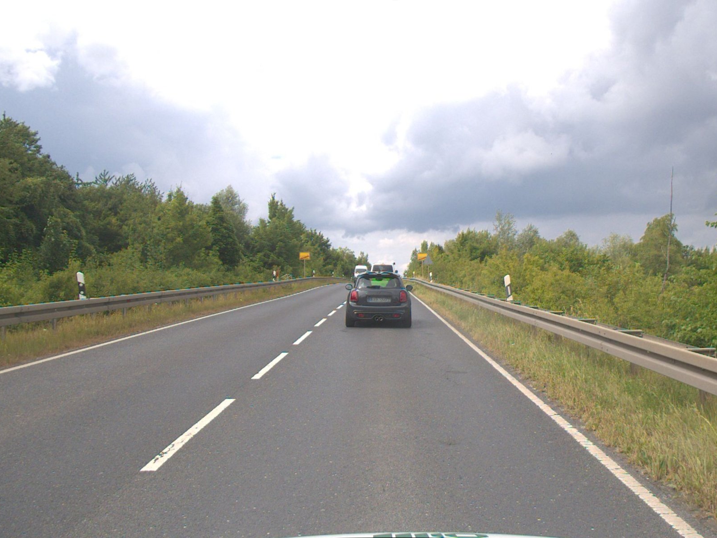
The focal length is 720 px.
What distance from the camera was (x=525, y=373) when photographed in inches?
404

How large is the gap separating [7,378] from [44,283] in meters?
9.93

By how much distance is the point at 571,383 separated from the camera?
8487mm

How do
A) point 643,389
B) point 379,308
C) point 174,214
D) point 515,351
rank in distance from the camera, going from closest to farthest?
point 643,389 → point 515,351 → point 379,308 → point 174,214

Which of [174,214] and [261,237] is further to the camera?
[261,237]

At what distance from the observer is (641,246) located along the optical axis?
2344 inches

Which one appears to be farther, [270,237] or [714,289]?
[270,237]

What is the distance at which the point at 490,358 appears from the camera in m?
12.3

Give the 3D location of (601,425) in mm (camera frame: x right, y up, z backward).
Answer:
(2321, -1424, -6835)

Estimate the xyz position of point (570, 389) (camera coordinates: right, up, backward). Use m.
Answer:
(2.46, -1.34, -8.31)

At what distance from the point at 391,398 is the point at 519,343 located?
469cm

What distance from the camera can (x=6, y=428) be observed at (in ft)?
22.8

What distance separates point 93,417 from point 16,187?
154 feet

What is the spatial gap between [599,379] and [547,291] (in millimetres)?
14020

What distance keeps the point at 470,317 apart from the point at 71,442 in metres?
14.6

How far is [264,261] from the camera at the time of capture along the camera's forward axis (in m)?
74.1

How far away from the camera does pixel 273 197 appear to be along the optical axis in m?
79.9

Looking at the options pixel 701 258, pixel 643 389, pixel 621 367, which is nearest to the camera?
pixel 643 389

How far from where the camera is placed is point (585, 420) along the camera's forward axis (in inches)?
286

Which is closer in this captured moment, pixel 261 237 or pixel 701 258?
pixel 701 258

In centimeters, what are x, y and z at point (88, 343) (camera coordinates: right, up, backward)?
(-515, -136, -1411)

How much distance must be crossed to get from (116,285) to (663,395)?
2058 cm

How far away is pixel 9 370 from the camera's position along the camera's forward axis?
1068 cm
